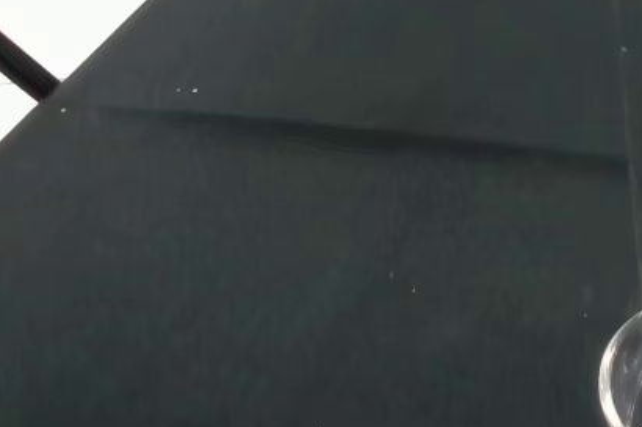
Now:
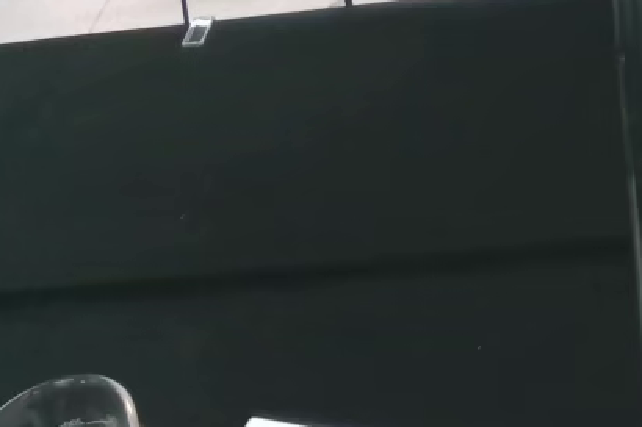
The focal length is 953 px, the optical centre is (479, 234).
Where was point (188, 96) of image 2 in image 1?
out of view
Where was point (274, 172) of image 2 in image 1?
out of view
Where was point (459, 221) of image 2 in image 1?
out of view
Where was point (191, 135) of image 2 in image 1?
out of view
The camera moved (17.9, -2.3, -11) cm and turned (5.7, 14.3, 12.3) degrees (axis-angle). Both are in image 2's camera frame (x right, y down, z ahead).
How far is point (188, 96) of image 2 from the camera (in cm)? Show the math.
Same point in image 1: out of view, so can't triangulate
Depth ≈ 75.0 cm
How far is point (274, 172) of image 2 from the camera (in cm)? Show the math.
Same point in image 1: out of view, so can't triangulate
Depth ≈ 66.1 cm
